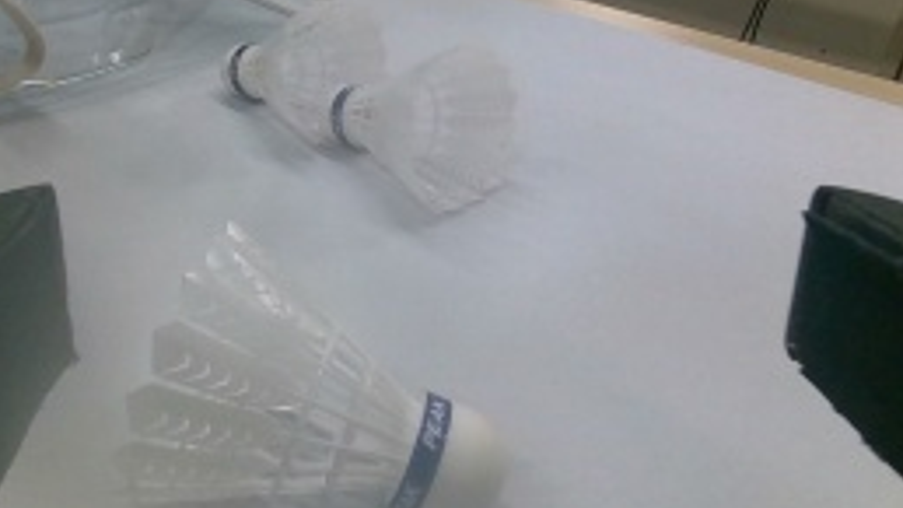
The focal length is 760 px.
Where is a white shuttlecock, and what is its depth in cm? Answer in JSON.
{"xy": [285, 71], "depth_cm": 32.2}
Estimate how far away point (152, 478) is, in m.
0.166
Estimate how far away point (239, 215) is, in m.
0.279
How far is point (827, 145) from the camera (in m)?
0.346
